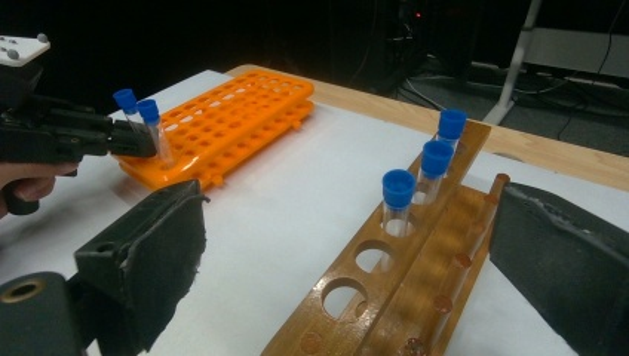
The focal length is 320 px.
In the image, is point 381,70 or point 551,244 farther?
point 381,70

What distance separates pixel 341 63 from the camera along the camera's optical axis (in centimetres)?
162.0

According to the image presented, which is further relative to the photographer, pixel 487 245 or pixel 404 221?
pixel 487 245

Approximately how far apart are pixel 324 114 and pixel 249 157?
13.2 centimetres

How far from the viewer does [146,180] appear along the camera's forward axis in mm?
334

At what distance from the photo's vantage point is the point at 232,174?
1.250ft

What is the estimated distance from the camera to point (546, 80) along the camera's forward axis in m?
1.749

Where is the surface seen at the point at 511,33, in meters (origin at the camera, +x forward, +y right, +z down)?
(1.788, 1.102, -0.806)

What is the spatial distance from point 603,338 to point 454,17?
1.863 meters

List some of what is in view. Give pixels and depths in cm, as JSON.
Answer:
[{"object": "wooden rack", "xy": [386, 295], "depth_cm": 15.9}]

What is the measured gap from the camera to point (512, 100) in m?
1.638

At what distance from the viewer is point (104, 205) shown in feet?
1.172

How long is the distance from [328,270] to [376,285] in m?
0.026

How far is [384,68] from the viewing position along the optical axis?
168.7 centimetres

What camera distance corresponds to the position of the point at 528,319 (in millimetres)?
225

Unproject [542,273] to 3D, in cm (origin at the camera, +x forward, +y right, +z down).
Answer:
(7.5, 5.3, 2.2)

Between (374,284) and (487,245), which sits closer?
(374,284)

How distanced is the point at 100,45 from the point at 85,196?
33.42 inches
